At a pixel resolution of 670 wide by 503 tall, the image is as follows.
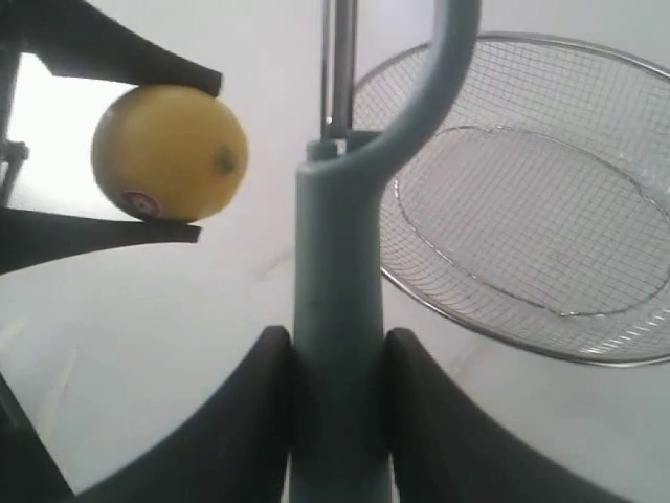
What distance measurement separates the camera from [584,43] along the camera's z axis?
42.7 centimetres

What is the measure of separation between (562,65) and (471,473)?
0.387 meters

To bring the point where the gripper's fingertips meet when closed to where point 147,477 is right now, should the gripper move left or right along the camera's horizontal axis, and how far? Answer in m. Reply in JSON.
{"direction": "left", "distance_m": 0.022}

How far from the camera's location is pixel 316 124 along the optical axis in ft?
1.691

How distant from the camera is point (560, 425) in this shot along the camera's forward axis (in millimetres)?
317

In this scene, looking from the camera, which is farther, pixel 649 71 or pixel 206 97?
pixel 649 71

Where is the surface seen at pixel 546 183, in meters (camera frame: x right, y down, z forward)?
(0.159, -0.034, 0.387)

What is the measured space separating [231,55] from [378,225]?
1.874ft

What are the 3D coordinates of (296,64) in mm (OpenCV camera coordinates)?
(-41, -181, 569)

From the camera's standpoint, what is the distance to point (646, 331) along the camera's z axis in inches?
12.23

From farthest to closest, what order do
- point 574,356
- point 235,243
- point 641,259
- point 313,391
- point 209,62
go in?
point 209,62, point 235,243, point 641,259, point 574,356, point 313,391

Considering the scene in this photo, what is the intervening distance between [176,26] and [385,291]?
51.1 cm

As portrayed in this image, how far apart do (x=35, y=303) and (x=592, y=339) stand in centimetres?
53.3

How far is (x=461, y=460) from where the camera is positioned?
68mm

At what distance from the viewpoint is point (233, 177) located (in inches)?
8.09

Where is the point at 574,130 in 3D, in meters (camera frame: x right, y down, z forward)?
(0.182, -0.075, 0.395)

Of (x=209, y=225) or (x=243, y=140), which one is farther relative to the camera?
(x=209, y=225)

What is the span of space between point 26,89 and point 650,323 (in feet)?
2.785

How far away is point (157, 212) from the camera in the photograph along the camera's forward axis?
196mm

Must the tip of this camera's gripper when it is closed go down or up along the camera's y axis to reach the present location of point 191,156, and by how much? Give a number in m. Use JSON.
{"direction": "up", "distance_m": 0.059}

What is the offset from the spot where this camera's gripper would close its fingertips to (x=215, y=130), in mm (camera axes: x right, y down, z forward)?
(-45, -69, 77)

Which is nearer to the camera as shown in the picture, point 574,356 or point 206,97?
point 206,97

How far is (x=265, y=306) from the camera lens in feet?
1.430

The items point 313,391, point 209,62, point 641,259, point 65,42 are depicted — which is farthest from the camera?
point 209,62

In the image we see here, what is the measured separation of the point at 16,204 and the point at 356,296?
2.249 feet

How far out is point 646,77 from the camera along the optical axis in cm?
34.6

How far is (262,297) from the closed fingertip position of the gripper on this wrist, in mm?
329
